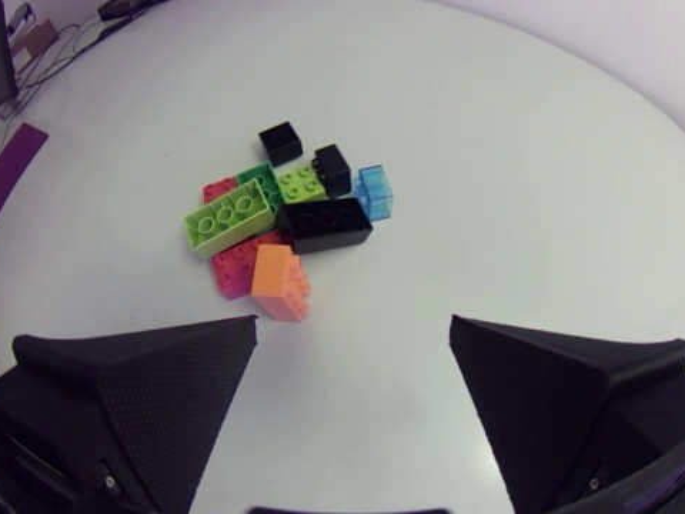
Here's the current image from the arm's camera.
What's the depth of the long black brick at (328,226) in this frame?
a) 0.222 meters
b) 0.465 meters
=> a
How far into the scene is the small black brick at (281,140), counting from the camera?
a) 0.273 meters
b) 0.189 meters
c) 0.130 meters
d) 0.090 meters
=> a
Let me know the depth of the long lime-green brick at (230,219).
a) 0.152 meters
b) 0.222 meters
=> b
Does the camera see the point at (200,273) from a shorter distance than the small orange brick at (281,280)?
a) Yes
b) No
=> b
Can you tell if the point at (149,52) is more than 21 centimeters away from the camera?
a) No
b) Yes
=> b
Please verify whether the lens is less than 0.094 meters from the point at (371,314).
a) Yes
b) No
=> b
